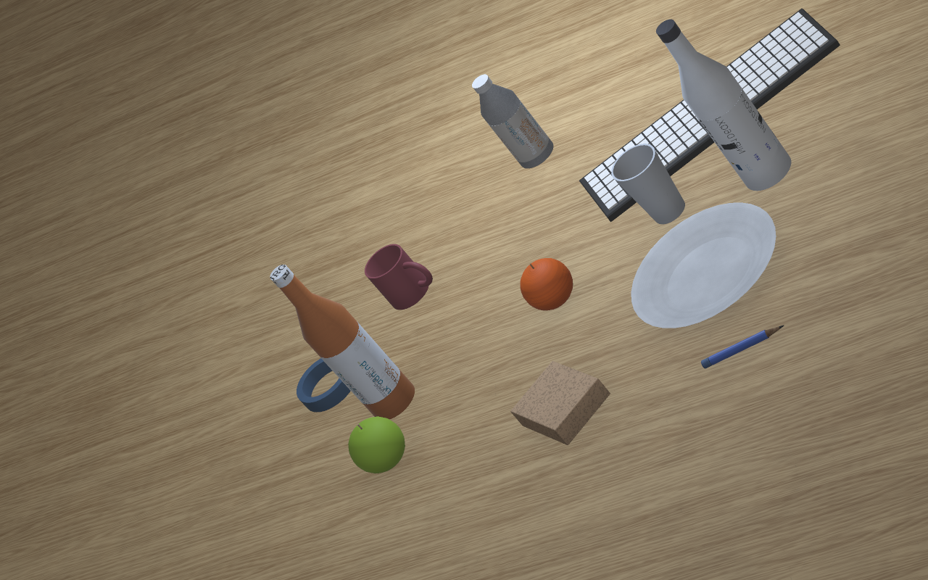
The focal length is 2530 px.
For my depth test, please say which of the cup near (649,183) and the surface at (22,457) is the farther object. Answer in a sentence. It's the surface at (22,457).
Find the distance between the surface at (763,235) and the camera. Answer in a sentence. It's 3.56 m away.
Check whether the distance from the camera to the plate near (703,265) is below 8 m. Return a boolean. True
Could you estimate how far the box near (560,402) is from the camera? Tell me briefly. About 3.53 m from the camera.
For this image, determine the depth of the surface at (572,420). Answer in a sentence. The camera is 3.51 m from the surface at (572,420).
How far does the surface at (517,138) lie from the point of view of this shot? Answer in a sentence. Its depth is about 4.00 m.
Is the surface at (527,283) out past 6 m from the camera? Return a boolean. False
